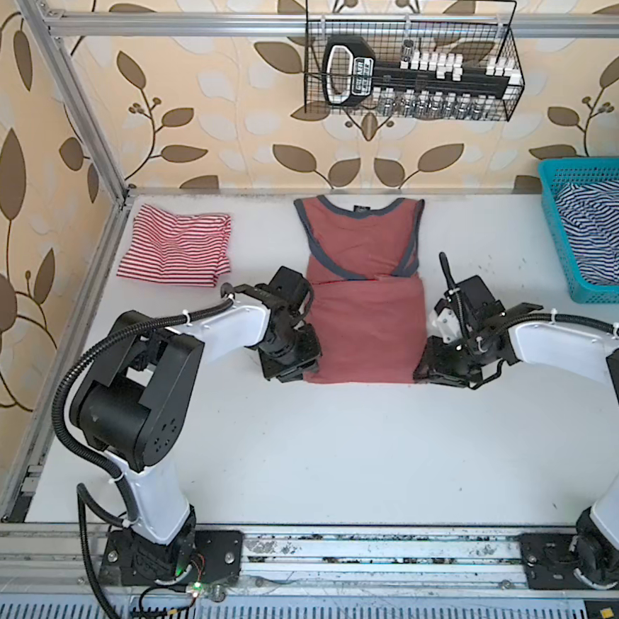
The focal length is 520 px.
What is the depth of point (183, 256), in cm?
108.5
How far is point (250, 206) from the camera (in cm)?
122.4
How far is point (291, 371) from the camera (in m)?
0.850
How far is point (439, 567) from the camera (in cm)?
75.7
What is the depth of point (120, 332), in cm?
51.7
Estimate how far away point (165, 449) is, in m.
0.506
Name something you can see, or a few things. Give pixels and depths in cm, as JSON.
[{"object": "red white striped tank top", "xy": [164, 246], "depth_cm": 111.2}, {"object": "aluminium front rail", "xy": [279, 563], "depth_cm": 76.4}, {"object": "navy white striped tank top", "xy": [614, 236], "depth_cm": 110.6}]
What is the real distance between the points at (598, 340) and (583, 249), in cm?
58.5
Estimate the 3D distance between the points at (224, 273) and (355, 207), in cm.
33.3
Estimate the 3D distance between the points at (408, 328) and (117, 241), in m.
0.665
